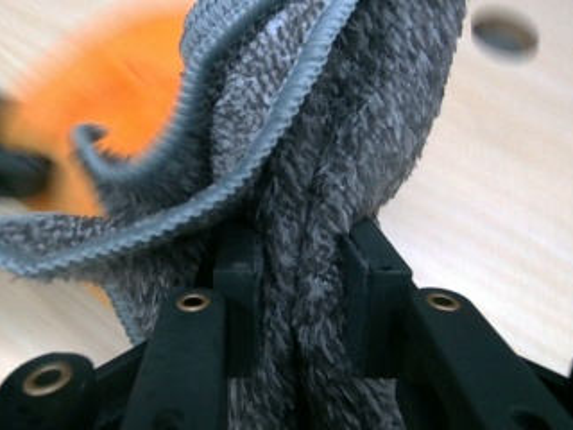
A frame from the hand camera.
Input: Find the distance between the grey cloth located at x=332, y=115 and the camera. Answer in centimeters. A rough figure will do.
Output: 9
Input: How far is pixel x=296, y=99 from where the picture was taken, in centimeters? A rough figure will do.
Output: 8
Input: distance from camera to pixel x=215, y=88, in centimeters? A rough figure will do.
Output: 9
